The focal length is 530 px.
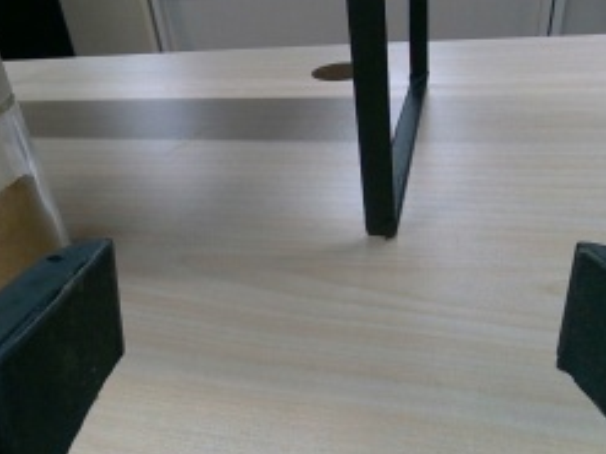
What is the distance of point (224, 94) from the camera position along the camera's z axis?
0.442 m

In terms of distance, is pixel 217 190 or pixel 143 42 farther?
pixel 143 42

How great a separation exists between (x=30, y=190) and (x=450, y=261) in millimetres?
172

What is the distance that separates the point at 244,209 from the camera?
276 millimetres

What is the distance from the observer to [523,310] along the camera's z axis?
0.198 meters

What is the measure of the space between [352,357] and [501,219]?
0.111 m

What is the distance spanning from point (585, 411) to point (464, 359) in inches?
1.47

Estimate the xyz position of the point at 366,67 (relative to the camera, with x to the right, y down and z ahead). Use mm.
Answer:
(23, -58, 195)

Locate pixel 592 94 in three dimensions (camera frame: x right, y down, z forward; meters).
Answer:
(0.204, -0.093, 0.381)

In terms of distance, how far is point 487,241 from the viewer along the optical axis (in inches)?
9.28

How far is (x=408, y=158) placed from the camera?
1.001 feet

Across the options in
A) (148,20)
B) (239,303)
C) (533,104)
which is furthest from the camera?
(148,20)

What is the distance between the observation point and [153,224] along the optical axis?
27.1 centimetres

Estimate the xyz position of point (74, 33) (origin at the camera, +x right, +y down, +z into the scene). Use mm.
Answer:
(-741, -629, 1705)

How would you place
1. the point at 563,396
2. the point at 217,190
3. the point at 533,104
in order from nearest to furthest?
the point at 563,396, the point at 217,190, the point at 533,104

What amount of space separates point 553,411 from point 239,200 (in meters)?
0.181

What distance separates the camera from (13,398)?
65mm

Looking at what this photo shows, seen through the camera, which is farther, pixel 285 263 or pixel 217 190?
pixel 217 190

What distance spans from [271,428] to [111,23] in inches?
69.27

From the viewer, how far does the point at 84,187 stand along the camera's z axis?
1.024ft

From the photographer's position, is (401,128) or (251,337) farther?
(401,128)

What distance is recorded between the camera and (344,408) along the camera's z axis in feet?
0.546
